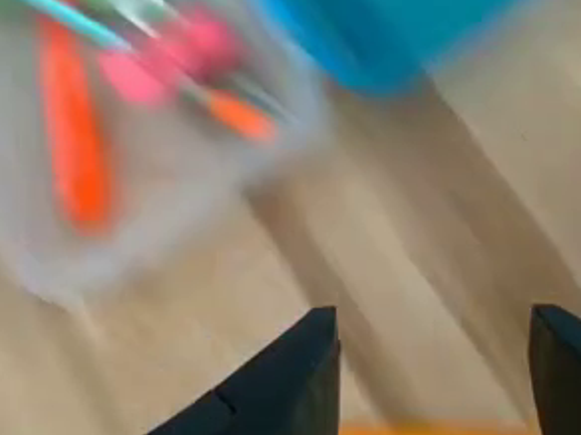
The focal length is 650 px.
Is the spot at (80, 346) at a shallower depth than the spot at (424, 394)? Return a boolean.
=> false
Does the camera see the spot at (576, 171) from a shorter distance than the spot at (150, 136)? Return a boolean.
=> true
How far back from the lens is the spot at (576, 169)? Report lengths in inches. Round it.
=> 9 in
Give me the direct distance from the spot at (150, 136) to the spot at (80, 346). Report lengths in inches. Round it.
=> 4 in
depth of the spot at (108, 147)
Report lengths in inches. Round it.
=> 11 in
